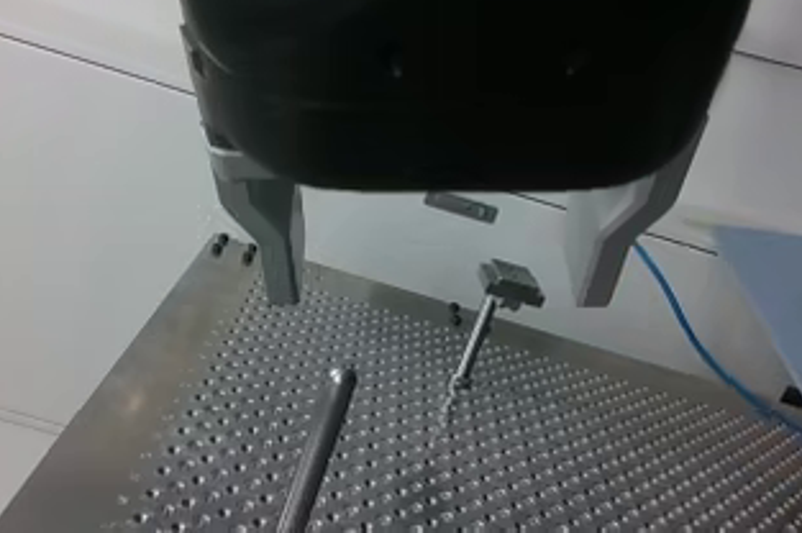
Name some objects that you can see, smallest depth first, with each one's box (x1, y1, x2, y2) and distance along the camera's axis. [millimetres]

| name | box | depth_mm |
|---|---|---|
| metal rod | [277, 369, 356, 533] | 289 |
| metal clamp on post | [451, 259, 546, 390] | 571 |
| metal rod | [451, 295, 497, 390] | 646 |

